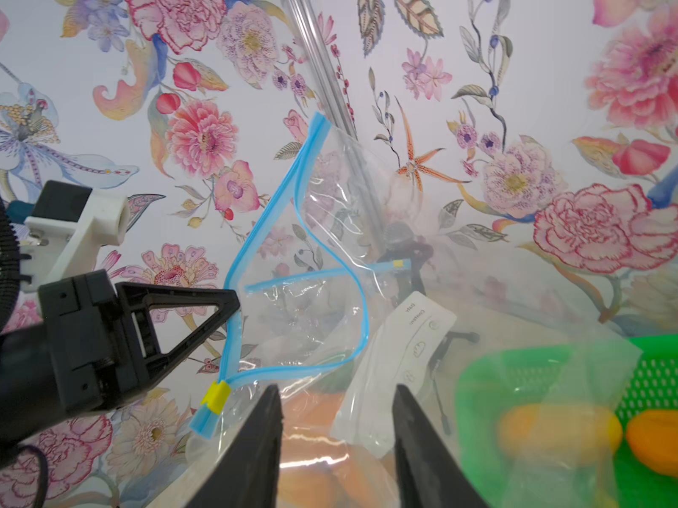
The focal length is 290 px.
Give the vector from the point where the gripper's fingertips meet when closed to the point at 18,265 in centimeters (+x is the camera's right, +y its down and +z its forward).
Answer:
(-18.7, -4.1, 6.9)

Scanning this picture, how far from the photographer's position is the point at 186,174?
525 millimetres

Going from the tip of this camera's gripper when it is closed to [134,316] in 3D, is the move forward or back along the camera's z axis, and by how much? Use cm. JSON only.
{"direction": "forward", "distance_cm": 7.6}

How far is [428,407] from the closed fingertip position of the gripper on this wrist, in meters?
0.283

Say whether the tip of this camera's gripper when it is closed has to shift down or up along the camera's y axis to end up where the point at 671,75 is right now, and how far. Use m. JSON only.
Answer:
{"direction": "up", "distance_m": 0.210}

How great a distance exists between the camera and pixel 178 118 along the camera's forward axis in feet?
1.659

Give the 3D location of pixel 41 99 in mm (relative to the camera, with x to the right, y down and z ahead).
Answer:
(-435, -211, 411)

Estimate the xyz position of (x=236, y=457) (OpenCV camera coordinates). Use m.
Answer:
(-0.024, 0.044, 0.068)

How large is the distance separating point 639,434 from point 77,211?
50.6cm

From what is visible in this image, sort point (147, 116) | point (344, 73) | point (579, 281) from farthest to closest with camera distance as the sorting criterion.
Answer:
point (344, 73) > point (147, 116) > point (579, 281)

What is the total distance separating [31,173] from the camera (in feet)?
1.370

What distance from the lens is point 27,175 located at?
0.415 m

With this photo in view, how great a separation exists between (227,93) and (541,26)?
50.6 centimetres

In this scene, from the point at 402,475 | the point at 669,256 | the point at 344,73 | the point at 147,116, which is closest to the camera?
the point at 402,475

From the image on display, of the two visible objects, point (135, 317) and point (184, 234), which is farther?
point (184, 234)

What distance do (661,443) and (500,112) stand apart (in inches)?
15.12

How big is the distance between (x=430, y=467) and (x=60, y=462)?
2.296 ft

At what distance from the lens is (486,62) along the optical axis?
382 mm

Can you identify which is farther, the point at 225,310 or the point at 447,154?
the point at 447,154

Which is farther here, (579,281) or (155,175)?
(155,175)

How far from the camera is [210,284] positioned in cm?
57.7

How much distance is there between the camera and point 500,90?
0.386 meters

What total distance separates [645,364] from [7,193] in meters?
0.819

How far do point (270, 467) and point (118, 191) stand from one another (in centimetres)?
54.5

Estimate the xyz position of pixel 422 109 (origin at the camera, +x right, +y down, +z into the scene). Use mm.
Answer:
(148, -241, 496)

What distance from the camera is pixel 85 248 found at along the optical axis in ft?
0.606

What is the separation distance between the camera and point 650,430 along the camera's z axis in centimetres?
27.5
